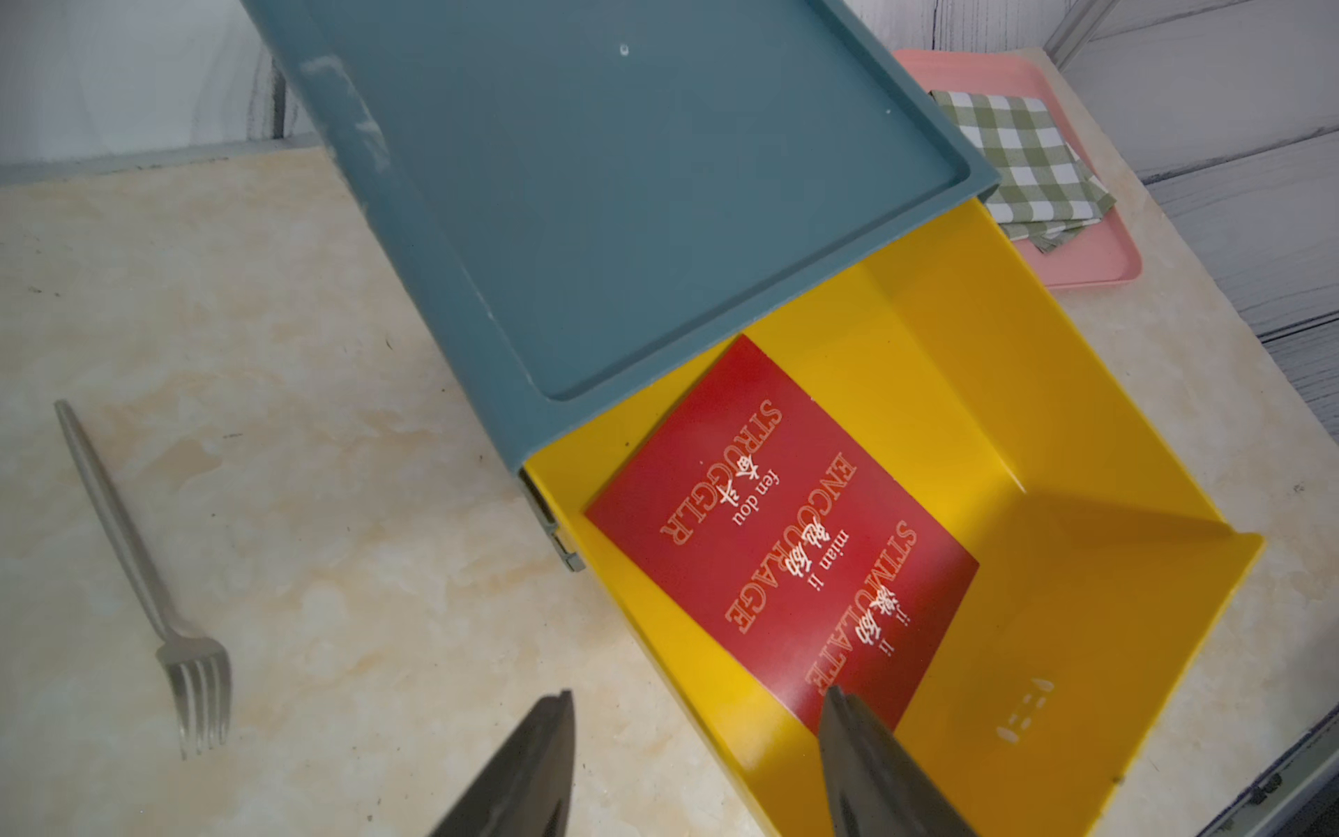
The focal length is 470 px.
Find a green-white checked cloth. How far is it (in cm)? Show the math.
Location: (1053, 199)
Opposite edges: (968, 92), (1074, 235)
Apparent size = sqrt((1074 - 968)**2 + (235 - 92)**2) = 178 px
Actual size ~ 18.7 cm
Distance = focal length * actual size / apparent size = 470 * 18.7 / 178 = 49.4 cm
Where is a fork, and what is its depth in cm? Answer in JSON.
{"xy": [192, 658], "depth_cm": 26.0}
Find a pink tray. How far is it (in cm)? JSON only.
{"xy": [1099, 259], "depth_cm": 49.7}
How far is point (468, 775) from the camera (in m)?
0.27
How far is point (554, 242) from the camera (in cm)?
12.7
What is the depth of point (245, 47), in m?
0.33
